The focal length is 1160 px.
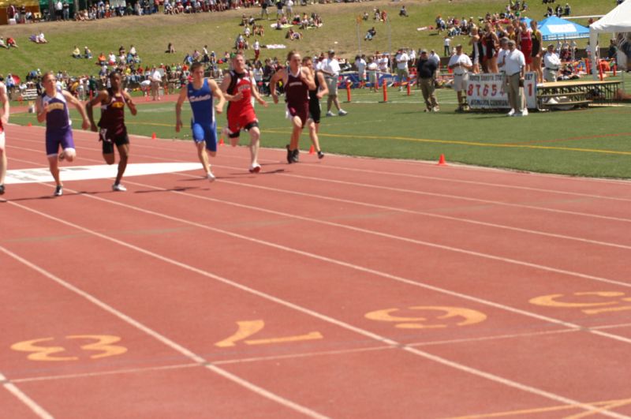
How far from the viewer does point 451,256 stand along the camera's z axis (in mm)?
11141

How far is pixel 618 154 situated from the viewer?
19.4 metres

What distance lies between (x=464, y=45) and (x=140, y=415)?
75183 millimetres

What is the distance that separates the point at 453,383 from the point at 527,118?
22455 mm

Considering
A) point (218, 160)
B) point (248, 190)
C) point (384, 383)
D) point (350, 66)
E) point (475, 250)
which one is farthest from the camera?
point (350, 66)

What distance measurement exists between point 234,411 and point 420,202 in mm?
9222

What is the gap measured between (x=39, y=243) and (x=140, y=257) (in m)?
1.78

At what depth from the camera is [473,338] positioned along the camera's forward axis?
25.7ft

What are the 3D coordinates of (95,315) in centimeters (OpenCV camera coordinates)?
(-170, 82, 899)

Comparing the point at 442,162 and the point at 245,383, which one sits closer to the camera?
the point at 245,383

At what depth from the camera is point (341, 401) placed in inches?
253

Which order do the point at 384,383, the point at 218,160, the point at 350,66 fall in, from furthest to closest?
the point at 350,66
the point at 218,160
the point at 384,383

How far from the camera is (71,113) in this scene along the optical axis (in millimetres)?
50812

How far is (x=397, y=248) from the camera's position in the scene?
11672 mm

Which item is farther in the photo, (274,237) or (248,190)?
(248,190)

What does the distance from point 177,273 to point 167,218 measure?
396 centimetres

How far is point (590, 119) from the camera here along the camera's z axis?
2697 cm

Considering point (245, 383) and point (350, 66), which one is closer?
point (245, 383)

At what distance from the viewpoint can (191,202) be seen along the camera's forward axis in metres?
16.2

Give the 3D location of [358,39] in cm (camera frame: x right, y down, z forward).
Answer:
(291, -1153, 7856)

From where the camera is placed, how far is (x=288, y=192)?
55.6ft

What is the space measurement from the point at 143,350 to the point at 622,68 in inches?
1330

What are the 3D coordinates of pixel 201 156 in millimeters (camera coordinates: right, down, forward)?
(-1777, -824, 18094)
